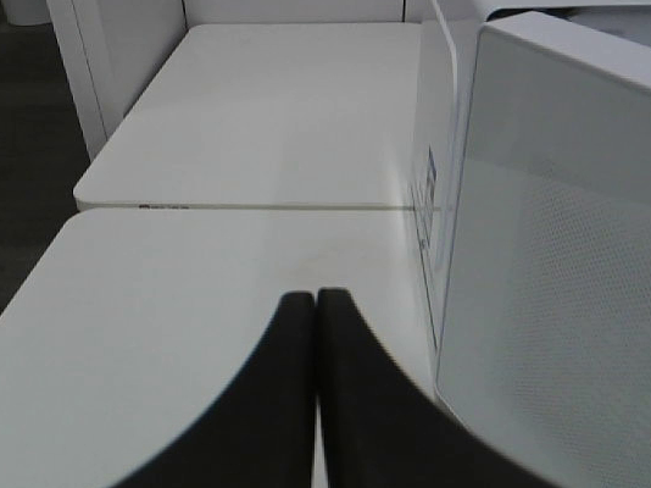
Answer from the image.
Q: So how far away from us is the open microwave door at pixel 586,275 in this picture? Report lengths in millimetres.
A: About 251mm from the camera.
Q: So how far away from us is the spot at 288,147 in this picture? Report lengths in millimetres.
A: About 707mm from the camera.
Q: So how far away from us is the spot at 120,82 in this picture? Report lengths in millimetres.
A: About 796mm from the camera.
Q: So how far away from us is the spot at 341,403 in this picture? Report lengths in millimetres.
A: About 81mm from the camera.
Q: So how far away from us is the spot at 407,260 in this picture? Report lengths in millimetres.
A: About 530mm from the camera.
Q: So how far away from us is the spot at 201,109 in this picture? Report lengths in millimetres.
A: About 801mm from the camera.
